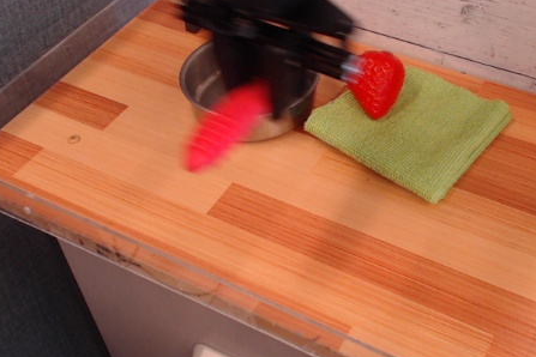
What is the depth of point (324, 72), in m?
0.350
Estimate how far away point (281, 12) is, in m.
0.337
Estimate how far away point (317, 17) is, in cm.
33.5
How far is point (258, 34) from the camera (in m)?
0.356
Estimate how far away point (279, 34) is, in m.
0.356
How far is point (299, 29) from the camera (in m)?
0.333
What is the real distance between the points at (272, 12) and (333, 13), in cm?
2.8
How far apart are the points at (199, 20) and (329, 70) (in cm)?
7.6
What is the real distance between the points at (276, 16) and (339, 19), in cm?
2.9
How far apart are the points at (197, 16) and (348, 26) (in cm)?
8.7
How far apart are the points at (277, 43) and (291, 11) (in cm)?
2.1
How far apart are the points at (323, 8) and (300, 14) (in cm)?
1.1
